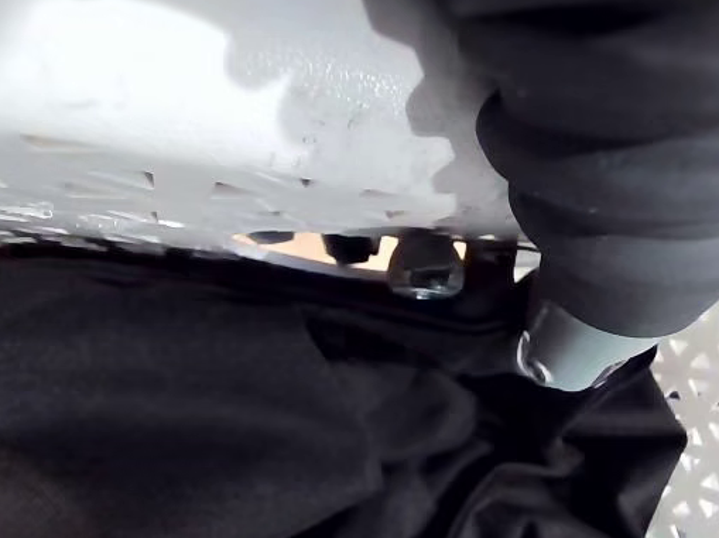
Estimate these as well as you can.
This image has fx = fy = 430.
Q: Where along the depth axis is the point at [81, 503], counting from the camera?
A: It's roughly 10.0 cm from the lens.
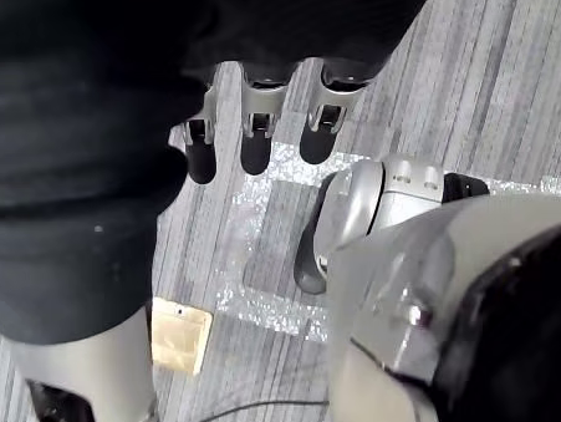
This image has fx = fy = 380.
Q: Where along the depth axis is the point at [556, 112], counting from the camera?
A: It's roughly 58.2 cm from the lens.
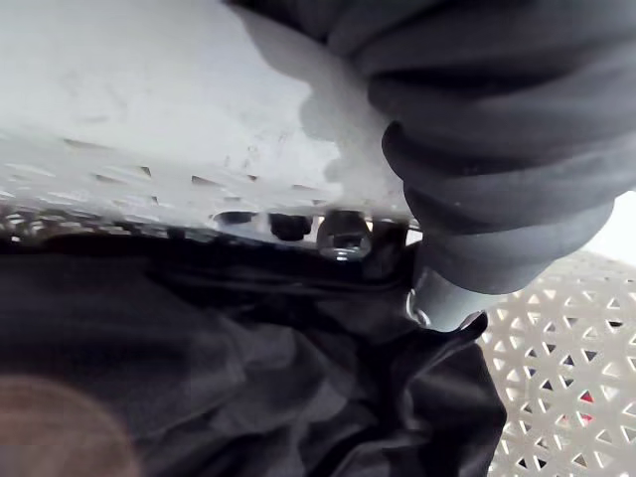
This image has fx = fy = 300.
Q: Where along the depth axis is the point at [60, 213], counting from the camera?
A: It's roughly 10.6 cm from the lens.
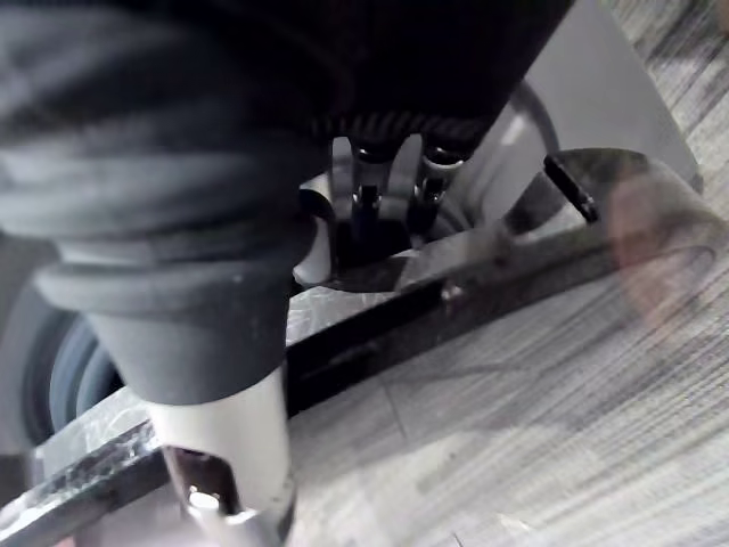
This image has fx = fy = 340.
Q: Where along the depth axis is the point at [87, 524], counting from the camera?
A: It's roughly 12.7 cm from the lens.
